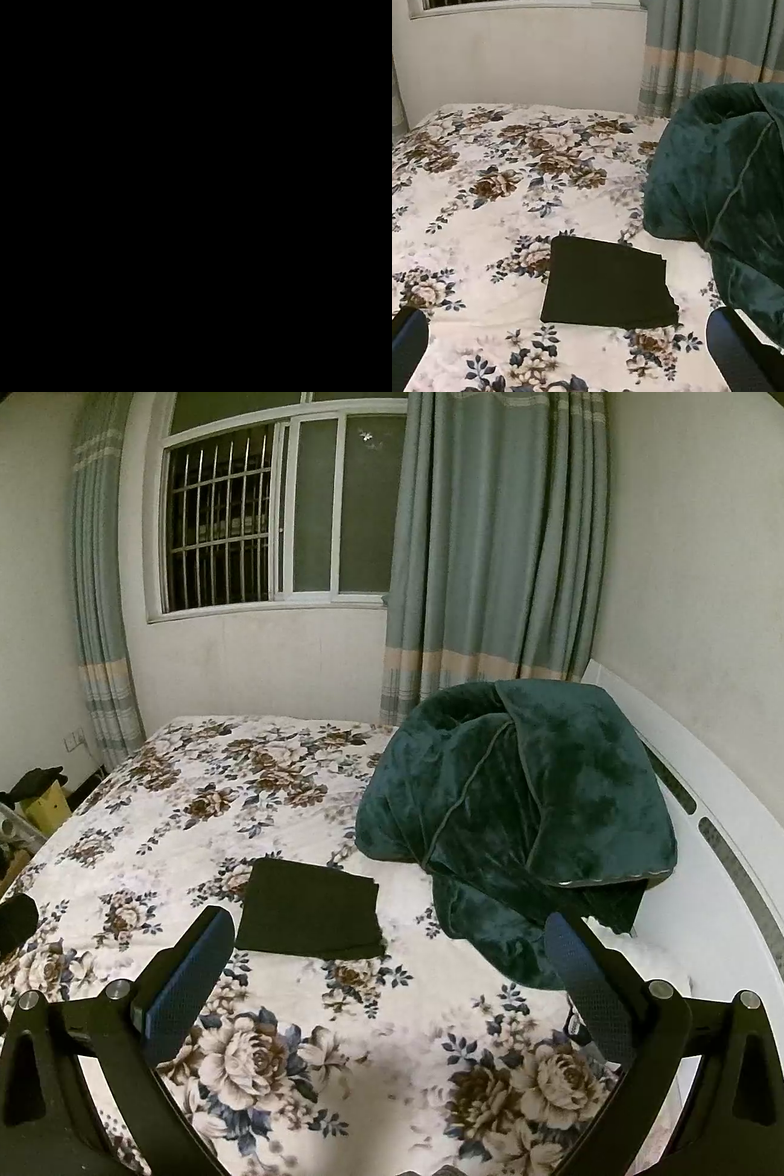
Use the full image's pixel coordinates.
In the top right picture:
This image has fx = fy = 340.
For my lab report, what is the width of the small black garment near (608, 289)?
24.2 centimeters

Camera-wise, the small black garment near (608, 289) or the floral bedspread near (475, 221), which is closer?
The small black garment

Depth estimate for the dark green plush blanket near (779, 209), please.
63.6 centimeters

